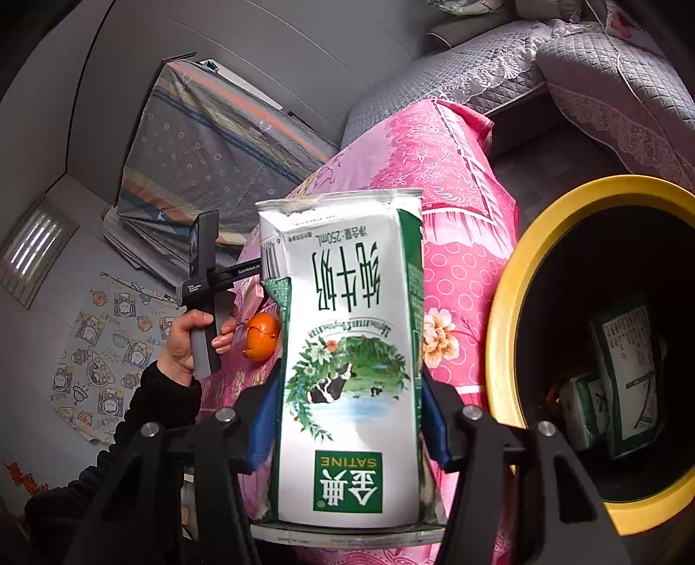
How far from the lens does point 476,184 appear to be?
0.301 m

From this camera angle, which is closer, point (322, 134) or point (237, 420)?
point (237, 420)

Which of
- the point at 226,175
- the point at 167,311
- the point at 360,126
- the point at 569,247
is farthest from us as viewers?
the point at 167,311

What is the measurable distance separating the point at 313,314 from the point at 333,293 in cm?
1.1

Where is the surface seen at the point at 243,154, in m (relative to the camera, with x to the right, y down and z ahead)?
(-0.633, -0.868, 1.379)

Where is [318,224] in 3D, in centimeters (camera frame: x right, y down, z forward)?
(-1.3, -3.2, 11.6)

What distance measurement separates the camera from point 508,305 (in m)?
0.183

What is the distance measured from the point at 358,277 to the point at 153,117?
76.24 inches

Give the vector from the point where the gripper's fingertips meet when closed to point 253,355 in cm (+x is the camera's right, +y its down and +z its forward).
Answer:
(-13.4, 4.7, 22.3)

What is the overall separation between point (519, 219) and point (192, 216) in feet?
6.846

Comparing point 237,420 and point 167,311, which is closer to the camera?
point 237,420

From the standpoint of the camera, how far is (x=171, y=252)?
81.16 inches

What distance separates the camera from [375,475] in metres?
0.072

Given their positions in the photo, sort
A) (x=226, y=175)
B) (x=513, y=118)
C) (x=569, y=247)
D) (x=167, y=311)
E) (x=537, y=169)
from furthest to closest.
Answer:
1. (x=167, y=311)
2. (x=226, y=175)
3. (x=537, y=169)
4. (x=513, y=118)
5. (x=569, y=247)

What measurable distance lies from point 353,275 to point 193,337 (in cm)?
30.2

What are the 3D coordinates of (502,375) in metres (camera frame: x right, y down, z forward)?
(0.111, 0.057, 0.163)

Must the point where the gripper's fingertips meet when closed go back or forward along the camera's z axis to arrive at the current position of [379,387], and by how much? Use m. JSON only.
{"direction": "back", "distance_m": 0.041}

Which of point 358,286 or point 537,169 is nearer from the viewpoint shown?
point 358,286

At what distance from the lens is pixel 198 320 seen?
30.5 cm

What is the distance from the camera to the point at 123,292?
6.624 feet

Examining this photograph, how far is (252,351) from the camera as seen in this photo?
35.0 cm

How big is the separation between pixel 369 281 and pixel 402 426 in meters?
0.055

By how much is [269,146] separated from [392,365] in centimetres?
161.6

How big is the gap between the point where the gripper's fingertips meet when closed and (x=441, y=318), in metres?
0.104

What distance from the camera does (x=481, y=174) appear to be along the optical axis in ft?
1.069

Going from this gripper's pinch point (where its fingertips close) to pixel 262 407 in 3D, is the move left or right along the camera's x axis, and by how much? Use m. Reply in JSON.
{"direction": "left", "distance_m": 0.030}

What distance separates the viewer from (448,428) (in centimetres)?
7.2
